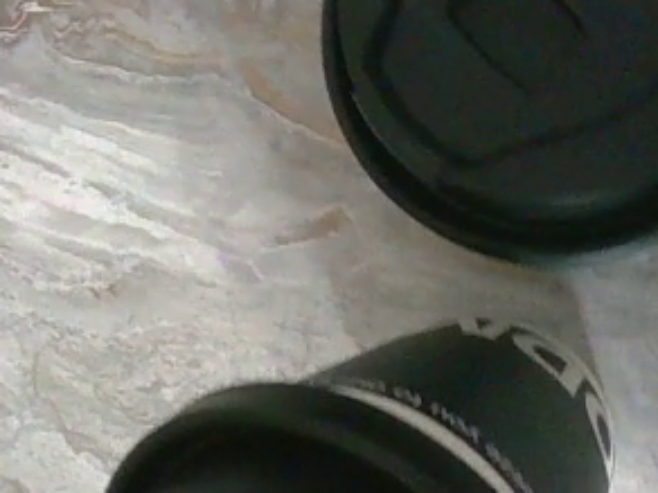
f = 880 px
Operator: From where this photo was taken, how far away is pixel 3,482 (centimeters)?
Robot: 33.0
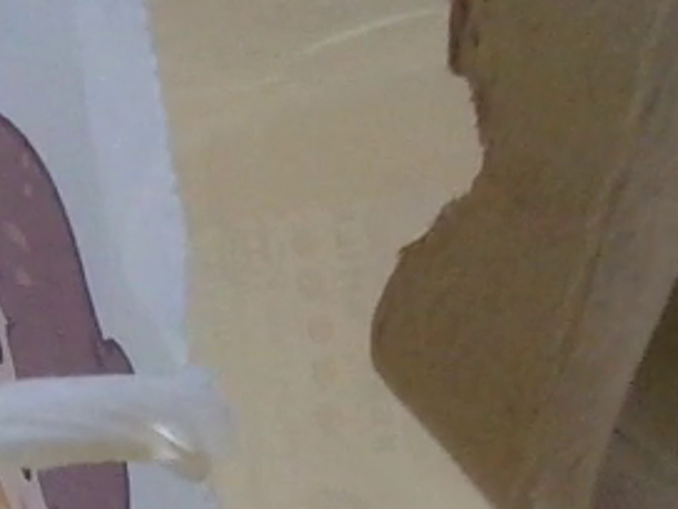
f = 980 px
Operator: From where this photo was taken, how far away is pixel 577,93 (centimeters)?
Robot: 10.2
